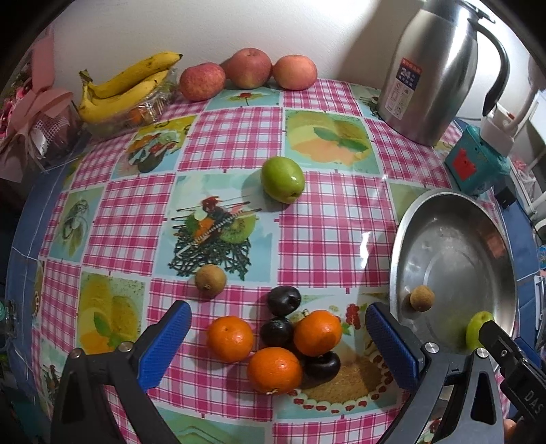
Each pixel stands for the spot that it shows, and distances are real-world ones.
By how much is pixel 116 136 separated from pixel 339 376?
473mm

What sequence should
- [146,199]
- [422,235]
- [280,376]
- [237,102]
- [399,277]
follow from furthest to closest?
[237,102]
[146,199]
[422,235]
[399,277]
[280,376]

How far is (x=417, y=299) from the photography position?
15.0 cm

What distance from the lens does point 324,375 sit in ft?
0.424

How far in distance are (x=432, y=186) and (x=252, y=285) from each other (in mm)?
253

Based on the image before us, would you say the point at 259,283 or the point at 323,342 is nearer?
the point at 323,342

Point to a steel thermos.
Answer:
(430, 72)

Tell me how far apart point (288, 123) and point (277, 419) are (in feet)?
1.073

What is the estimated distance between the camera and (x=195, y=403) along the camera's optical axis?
5.27 inches

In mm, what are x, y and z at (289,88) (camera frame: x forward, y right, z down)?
(281, 21, -252)

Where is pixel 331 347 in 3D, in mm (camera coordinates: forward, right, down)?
(133, 40, 77)

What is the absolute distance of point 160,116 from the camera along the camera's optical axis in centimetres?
27.3

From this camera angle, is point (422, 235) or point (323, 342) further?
point (422, 235)

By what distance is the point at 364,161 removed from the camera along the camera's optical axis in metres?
0.224

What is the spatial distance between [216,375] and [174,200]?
180 mm

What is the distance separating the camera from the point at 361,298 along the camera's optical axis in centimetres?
17.0

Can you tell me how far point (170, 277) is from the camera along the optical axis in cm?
17.8

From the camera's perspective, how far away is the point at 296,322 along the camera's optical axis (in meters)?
0.164
